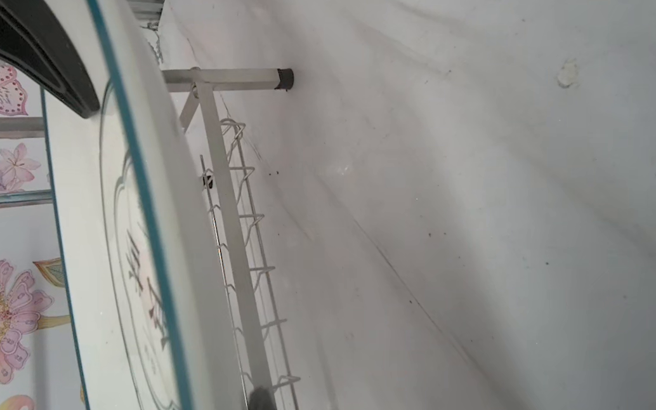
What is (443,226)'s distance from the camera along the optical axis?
0.242 meters

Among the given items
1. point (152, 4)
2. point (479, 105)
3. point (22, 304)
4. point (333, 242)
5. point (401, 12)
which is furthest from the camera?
point (152, 4)

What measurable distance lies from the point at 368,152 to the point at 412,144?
0.037 metres

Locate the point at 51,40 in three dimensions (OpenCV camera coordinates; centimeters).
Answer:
(-9.5, -5.3, 12.8)

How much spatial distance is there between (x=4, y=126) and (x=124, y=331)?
0.214 metres

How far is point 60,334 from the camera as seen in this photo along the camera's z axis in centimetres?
54.5

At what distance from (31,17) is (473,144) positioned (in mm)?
195

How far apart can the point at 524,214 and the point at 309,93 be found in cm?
17.7

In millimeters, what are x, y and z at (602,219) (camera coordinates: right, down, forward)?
(97, 4, 183)

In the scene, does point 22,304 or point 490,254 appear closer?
point 490,254

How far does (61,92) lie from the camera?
0.144m

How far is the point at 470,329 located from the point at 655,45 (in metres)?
0.134

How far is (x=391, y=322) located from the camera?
0.283 m

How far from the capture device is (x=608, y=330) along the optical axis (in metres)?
0.187

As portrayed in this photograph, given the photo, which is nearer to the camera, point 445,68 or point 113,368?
point 113,368

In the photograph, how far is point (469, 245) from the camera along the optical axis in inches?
9.07

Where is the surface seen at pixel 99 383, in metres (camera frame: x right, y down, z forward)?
(-0.106, 0.077, 0.186)

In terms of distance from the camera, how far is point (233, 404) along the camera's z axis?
6.3 centimetres

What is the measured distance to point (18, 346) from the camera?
0.514m

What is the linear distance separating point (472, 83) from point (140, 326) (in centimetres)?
17.9

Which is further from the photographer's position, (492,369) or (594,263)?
(492,369)

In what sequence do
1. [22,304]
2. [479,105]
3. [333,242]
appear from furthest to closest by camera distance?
[22,304] → [333,242] → [479,105]

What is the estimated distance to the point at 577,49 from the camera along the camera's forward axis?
0.181 meters
